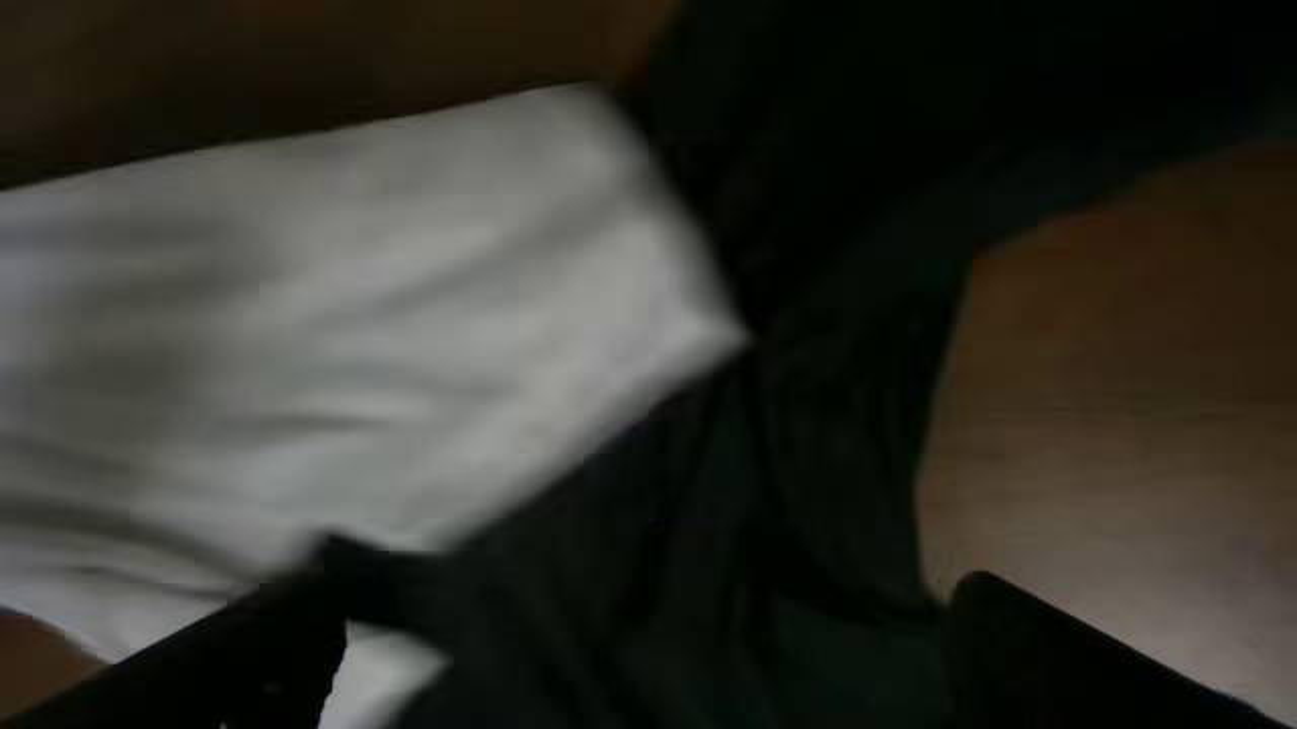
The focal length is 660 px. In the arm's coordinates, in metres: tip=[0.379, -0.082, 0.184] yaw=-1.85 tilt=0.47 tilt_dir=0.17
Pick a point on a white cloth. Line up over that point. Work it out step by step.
White cloth: at (339, 322)
Going straight down, the gripper lands at: (743, 440)
Error right in the picture ≈ -0.197 m
Error up in the picture ≈ 0.052 m
Picture right, in the arm's axes = (cos(yaw), sin(yaw)) = (cos(-1.85), sin(-1.85)) = (-0.276, -0.961)
Picture up, in the arm's axes = (-sin(yaw), cos(yaw)) = (0.961, -0.276)
Move = error right * picture right + error up * picture up = -0.197 * (-0.276, -0.961) + 0.052 * (0.961, -0.276) = (0.104, 0.175) m
New position = tip + move = (0.379, -0.082) + (0.104, 0.175) = (0.483, 0.093) m
Length of the move = sqrt(0.104^2 + 0.175^2) = 0.204 m
Lined up before moving (within 0.02 m)? 0.204 >= 0.02, so no
